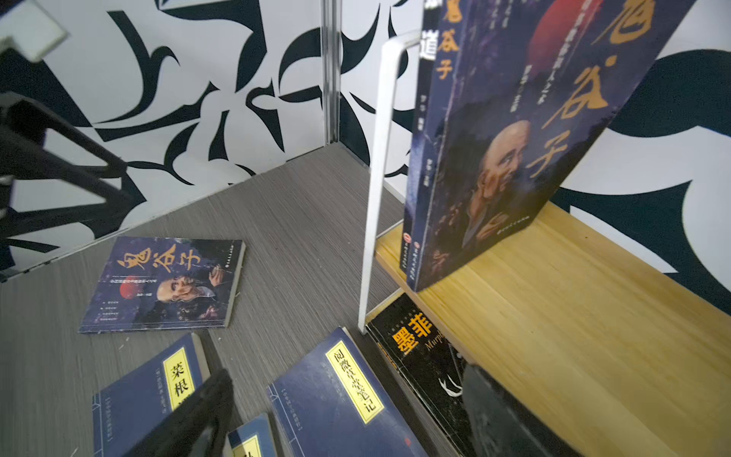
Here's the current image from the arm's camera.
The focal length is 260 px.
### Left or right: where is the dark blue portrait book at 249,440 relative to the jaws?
left

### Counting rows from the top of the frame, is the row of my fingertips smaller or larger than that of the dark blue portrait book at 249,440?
smaller

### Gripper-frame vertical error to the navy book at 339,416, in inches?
down: 9.9

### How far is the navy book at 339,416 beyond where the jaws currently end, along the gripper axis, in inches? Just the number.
5.0

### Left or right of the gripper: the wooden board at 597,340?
right

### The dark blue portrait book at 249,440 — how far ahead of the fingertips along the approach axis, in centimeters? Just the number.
10.8

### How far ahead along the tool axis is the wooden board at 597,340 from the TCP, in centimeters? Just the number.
7.6

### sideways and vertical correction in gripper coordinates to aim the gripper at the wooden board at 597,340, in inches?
right: 7.5, down: 2.7

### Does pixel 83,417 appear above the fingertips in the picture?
no

